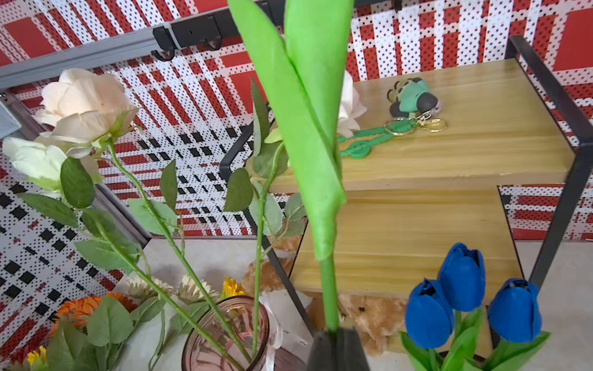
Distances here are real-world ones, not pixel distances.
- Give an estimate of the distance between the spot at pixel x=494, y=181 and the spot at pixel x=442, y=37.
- 25 centimeters
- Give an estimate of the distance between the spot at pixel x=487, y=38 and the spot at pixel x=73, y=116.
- 47 centimeters
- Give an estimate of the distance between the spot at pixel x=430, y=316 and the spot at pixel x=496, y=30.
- 36 centimeters
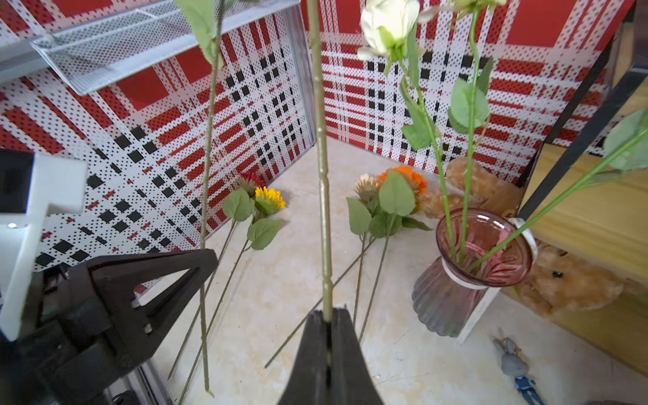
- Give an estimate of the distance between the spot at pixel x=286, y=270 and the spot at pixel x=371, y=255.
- 20 centimeters
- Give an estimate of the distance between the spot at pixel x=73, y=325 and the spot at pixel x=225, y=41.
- 57 centimeters
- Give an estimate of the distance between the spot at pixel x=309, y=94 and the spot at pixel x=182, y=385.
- 74 centimeters
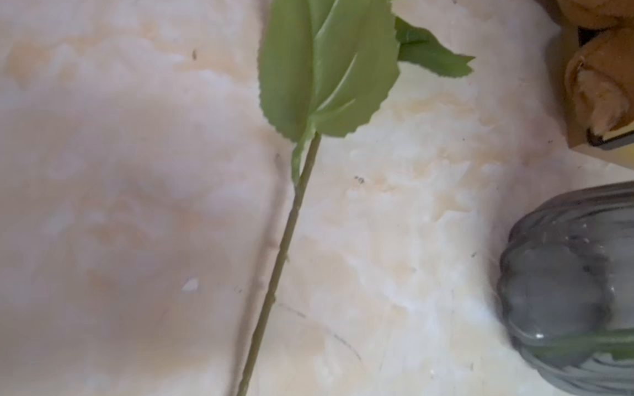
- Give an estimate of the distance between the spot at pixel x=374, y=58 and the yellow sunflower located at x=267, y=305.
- 11 centimeters
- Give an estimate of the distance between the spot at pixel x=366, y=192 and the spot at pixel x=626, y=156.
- 20 centimeters
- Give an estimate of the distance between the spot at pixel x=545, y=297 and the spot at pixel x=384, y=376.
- 9 centimeters
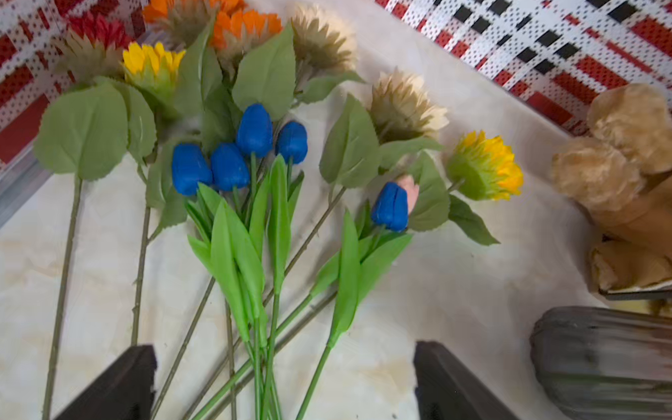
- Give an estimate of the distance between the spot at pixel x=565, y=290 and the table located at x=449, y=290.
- 16 centimeters
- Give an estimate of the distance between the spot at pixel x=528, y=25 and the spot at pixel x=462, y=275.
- 34 centimeters
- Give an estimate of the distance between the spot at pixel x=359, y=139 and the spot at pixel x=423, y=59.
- 22 centimeters
